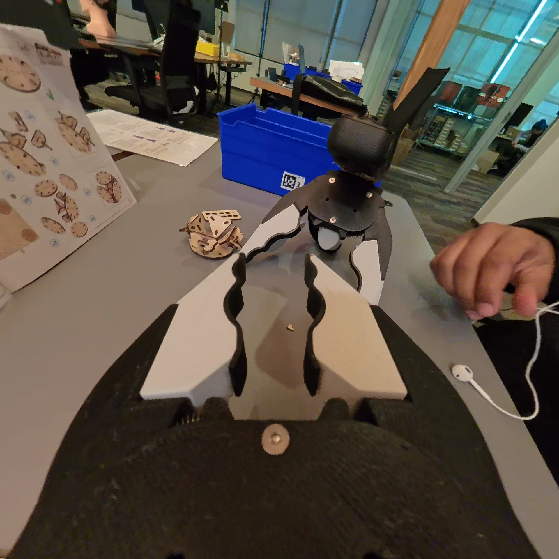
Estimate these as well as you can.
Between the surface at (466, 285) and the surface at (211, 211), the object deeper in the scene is the surface at (211, 211).
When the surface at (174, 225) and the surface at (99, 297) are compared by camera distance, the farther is the surface at (174, 225).
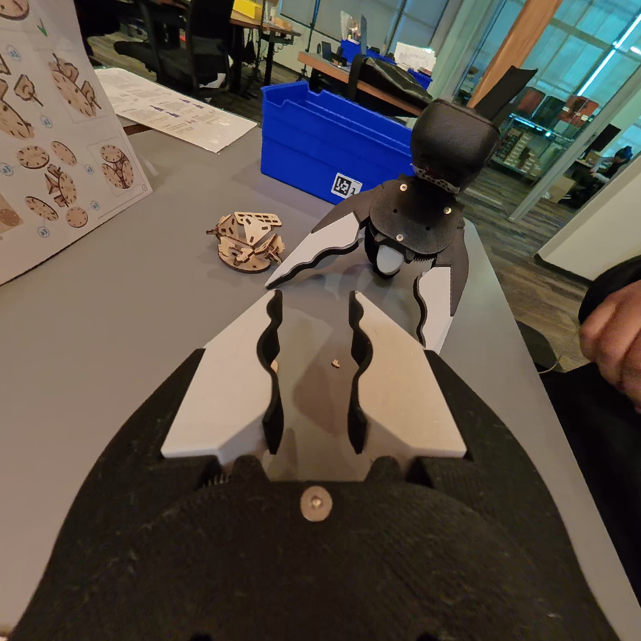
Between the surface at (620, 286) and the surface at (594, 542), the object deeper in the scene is the surface at (620, 286).
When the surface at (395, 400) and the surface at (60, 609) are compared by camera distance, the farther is the surface at (395, 400).
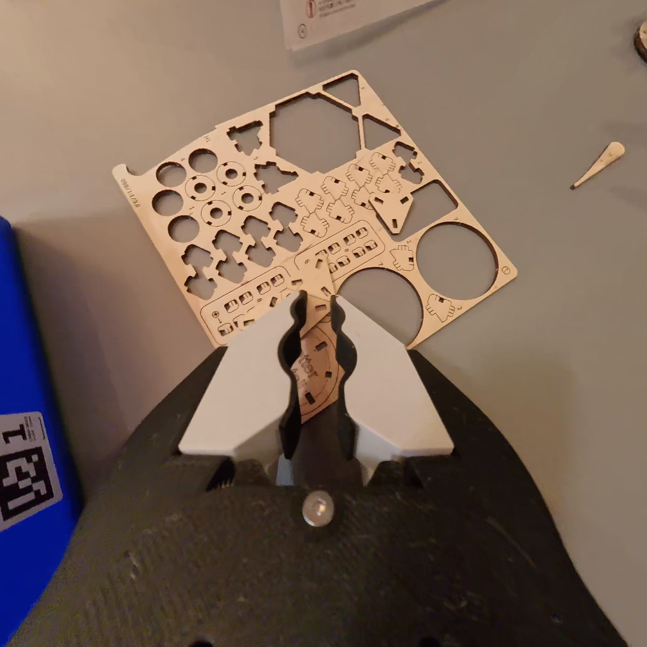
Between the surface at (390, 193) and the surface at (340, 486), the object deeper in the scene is the surface at (390, 193).
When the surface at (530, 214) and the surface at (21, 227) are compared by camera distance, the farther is the surface at (530, 214).
